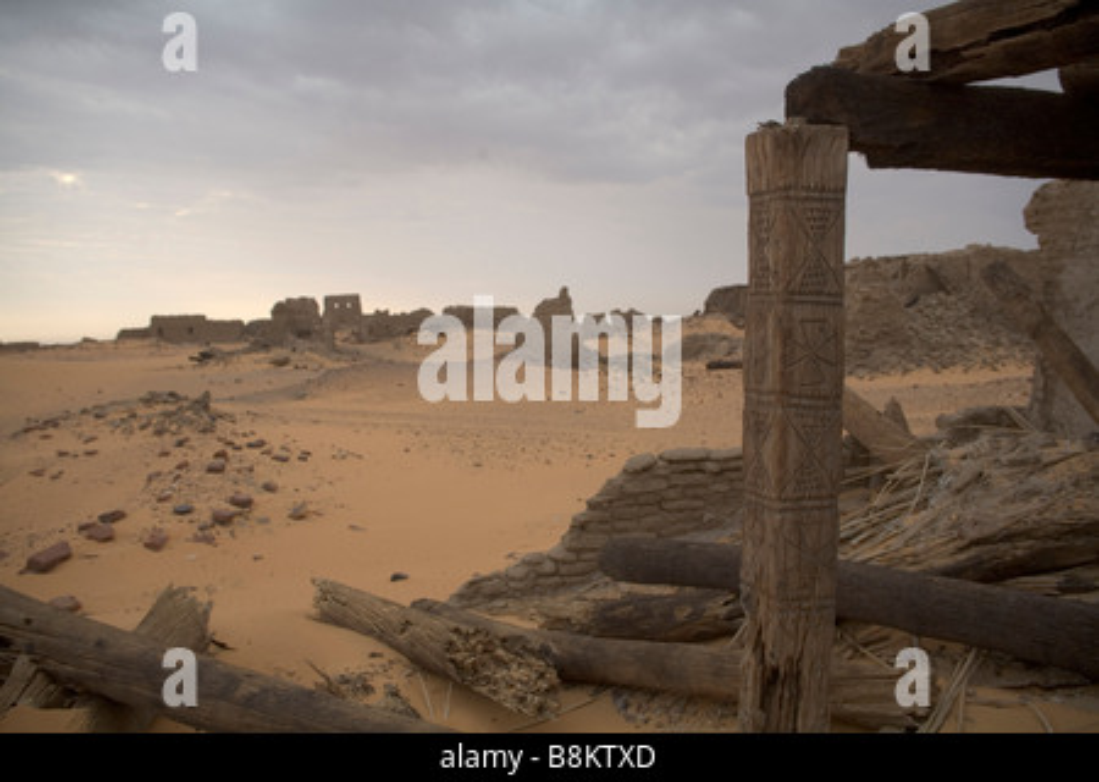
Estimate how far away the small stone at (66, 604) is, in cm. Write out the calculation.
Edges: (50, 599), (82, 607)
Actual size ~ 29.4 cm
Apparent size = sqrt((82 - 50)**2 + (607 - 599)**2) = 33 px
Focal length ~ 800 px
Distance from the camera = focal length * actual size / apparent size = 800 * 29.4 / 33 = 712.7 cm
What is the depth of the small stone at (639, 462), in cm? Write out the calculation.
Edges: (622, 469), (655, 456)
Actual size ~ 32.7 cm
Apparent size = sqrt((655 - 622)**2 + (469 - 456)**2) = 35 px
Distance from the camera = focal length * actual size / apparent size = 800 * 32.7 / 35 = 747.4 cm
